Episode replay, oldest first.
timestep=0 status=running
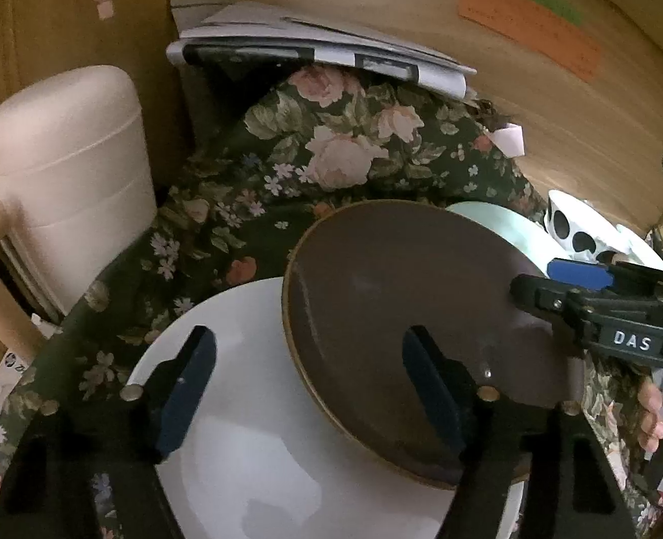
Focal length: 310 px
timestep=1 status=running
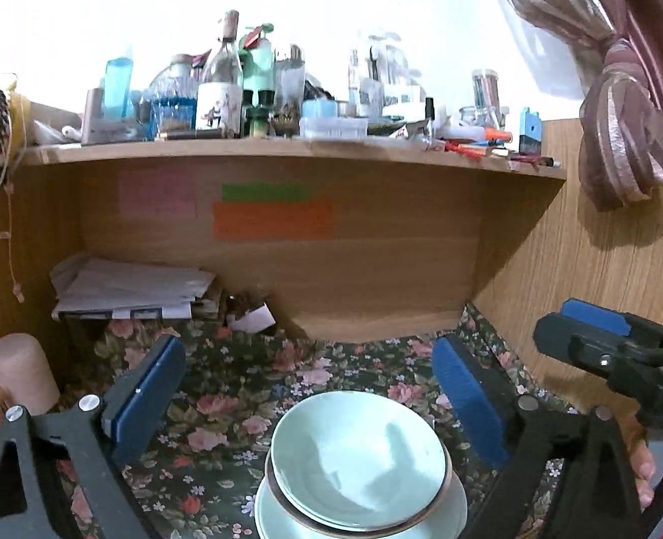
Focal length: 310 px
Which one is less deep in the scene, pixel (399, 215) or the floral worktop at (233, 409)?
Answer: The floral worktop at (233, 409)
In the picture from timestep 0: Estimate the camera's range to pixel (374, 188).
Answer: 242mm
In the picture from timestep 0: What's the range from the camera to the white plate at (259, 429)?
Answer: 130mm
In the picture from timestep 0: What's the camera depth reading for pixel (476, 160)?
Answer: 233mm
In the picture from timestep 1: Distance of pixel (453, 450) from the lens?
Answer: 281mm
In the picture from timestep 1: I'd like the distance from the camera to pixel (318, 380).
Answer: 447mm
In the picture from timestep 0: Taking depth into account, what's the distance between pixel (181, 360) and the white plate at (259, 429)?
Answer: 65mm
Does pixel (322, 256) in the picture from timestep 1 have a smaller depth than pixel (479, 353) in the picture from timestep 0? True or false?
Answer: False
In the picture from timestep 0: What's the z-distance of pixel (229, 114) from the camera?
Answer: 268mm
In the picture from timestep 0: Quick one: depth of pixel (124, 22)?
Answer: 114mm
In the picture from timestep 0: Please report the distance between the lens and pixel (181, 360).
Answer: 88mm
